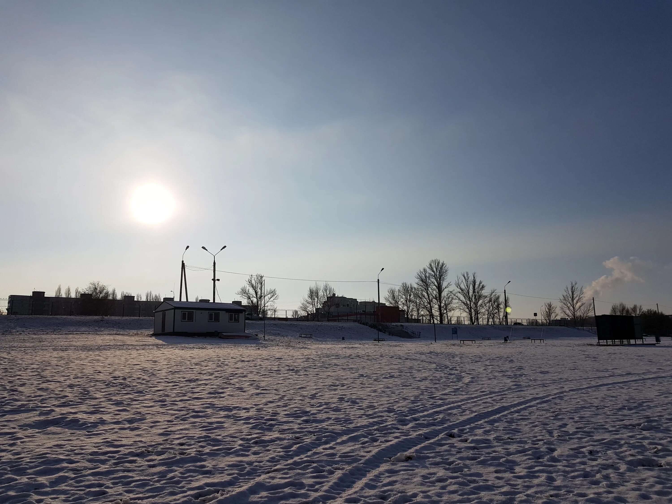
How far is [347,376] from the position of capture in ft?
52.5

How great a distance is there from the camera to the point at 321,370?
59.0ft

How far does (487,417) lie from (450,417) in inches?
31.1

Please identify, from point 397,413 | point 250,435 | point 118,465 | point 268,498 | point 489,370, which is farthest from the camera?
point 489,370

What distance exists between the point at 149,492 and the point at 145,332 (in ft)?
154

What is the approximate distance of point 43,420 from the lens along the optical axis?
29.2ft

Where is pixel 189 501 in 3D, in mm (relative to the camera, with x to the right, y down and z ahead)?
(-1728, 2938, 5250)

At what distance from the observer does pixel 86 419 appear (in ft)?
29.8

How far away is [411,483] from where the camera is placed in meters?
5.93

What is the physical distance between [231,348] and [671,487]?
86.8 ft

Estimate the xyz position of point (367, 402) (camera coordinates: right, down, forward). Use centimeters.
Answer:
(78, 379, 1119)

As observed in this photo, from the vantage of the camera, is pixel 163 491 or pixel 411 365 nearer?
pixel 163 491

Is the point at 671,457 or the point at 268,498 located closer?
the point at 268,498

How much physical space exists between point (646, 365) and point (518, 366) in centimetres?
621

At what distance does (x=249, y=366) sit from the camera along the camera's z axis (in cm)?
1850

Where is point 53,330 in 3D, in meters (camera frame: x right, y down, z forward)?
(-29.62, 8.18, 46.69)

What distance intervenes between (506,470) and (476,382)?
882cm

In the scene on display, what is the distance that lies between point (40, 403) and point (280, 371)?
27.3 feet

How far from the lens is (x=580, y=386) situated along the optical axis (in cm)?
1394

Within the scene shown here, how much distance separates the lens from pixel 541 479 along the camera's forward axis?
6.02m

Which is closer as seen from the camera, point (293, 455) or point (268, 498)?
point (268, 498)

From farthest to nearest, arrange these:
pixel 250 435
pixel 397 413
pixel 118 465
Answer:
1. pixel 397 413
2. pixel 250 435
3. pixel 118 465

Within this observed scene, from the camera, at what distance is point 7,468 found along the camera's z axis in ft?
20.4
